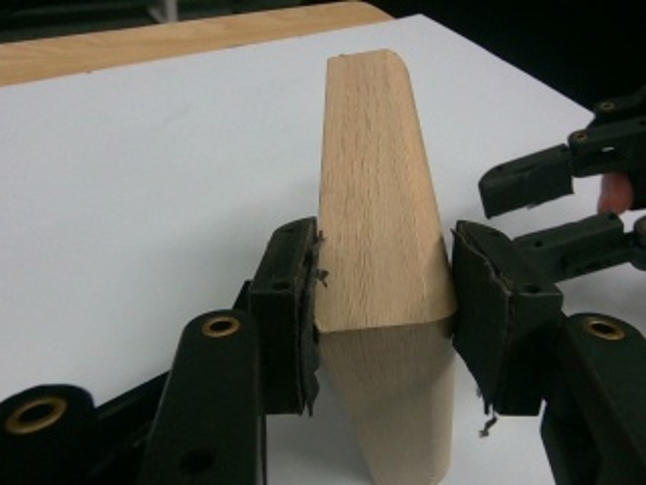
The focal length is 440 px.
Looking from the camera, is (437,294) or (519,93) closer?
(437,294)

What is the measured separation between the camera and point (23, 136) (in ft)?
0.893

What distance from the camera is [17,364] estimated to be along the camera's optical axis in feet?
0.599

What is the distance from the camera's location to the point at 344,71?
0.550 feet

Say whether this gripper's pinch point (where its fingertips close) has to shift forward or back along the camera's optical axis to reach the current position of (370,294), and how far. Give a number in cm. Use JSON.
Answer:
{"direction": "back", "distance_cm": 2.5}

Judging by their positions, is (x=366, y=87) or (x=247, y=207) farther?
(x=247, y=207)

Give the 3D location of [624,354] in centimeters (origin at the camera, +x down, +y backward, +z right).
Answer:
(1.6, -5.8, 4.2)

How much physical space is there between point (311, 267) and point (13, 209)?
218mm

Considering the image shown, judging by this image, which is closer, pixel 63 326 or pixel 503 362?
pixel 503 362

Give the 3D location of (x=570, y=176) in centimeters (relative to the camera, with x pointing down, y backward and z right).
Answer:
(-2.8, -18.3, 10.7)

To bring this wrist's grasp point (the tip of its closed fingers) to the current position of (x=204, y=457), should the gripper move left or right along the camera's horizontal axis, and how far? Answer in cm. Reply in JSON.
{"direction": "left", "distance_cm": 2.8}

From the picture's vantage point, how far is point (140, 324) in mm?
203

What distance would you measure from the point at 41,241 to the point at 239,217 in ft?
0.323

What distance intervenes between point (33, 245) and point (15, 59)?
22.5 cm

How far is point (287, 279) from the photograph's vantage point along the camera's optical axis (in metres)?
0.075

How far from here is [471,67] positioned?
18.42 inches

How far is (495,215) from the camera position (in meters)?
0.191

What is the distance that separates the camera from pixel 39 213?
9.27 inches

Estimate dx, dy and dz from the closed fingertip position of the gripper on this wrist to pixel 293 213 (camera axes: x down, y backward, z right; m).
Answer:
(-0.020, -0.158, -0.033)

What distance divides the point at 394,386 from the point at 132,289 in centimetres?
15.8

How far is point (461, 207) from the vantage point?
302 millimetres

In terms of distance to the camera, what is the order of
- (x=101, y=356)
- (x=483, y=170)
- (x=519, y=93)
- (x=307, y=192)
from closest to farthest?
(x=101, y=356) < (x=307, y=192) < (x=483, y=170) < (x=519, y=93)

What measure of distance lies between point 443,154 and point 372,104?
21.5cm

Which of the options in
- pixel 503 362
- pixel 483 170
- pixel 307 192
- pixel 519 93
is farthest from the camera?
pixel 519 93

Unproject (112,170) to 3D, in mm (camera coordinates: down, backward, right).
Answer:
(-43, -266, -125)

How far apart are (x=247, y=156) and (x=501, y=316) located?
0.824 ft

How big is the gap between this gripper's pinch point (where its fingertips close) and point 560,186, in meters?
0.118
